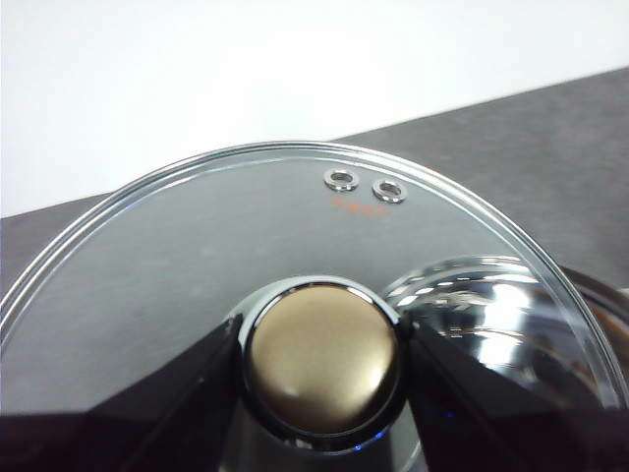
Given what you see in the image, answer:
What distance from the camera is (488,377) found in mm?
91

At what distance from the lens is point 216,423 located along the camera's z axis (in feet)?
0.33

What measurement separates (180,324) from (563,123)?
2.603 ft

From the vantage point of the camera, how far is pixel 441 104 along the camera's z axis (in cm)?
79.9

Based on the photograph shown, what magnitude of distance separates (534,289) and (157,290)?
0.467 feet

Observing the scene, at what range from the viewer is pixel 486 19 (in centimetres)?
71.0

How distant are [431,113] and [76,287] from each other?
2.459 ft

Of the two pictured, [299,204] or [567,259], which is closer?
[299,204]

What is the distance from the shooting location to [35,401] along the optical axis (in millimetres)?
140

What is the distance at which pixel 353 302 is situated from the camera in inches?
4.53

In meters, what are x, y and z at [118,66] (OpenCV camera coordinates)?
(-0.287, -0.241, 0.634)

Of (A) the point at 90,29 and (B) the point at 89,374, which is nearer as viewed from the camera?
(B) the point at 89,374

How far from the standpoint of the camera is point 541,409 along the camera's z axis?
0.08 metres

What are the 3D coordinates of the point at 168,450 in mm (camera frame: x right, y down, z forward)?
(-26, 37, 77)

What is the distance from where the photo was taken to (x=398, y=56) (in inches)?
28.36

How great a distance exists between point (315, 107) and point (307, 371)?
68.8 cm

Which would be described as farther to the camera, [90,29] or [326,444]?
[90,29]
